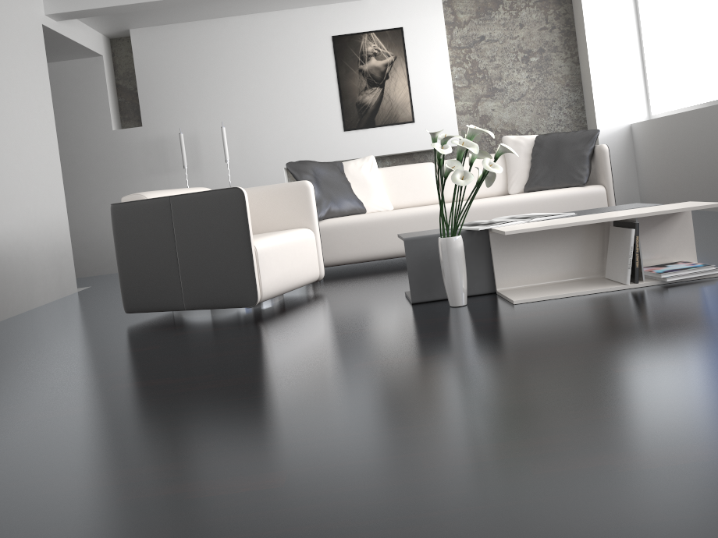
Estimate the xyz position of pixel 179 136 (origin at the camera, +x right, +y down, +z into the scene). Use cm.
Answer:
(-181, -134, 683)

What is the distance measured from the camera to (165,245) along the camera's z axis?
11.9 feet

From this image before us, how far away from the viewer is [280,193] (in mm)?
4116

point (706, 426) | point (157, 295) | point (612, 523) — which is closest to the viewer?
point (612, 523)

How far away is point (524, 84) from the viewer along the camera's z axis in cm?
728

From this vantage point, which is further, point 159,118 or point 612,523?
point 159,118

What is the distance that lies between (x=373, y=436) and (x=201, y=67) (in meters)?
6.09

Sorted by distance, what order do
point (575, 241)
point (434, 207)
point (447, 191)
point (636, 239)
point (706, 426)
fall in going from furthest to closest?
point (447, 191)
point (434, 207)
point (575, 241)
point (636, 239)
point (706, 426)

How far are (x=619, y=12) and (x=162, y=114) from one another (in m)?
4.88

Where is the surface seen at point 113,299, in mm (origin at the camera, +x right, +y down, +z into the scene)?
(-1768, 212, 4997)

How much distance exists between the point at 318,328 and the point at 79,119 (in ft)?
17.1

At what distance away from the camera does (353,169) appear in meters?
5.24

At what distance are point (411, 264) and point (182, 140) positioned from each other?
14.2 ft

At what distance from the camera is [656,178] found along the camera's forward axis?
21.9 feet

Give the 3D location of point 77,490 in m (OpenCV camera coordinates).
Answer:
(-0.62, 0.48, 1.57)

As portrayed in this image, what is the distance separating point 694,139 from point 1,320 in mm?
5574

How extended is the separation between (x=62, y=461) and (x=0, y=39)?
4.19 metres

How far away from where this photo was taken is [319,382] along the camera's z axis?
2.17 meters

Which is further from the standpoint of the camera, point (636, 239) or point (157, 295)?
point (157, 295)

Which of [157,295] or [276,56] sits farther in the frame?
[276,56]

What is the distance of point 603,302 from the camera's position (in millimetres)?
2783

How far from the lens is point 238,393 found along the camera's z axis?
2.16m

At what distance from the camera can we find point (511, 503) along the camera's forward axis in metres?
1.25
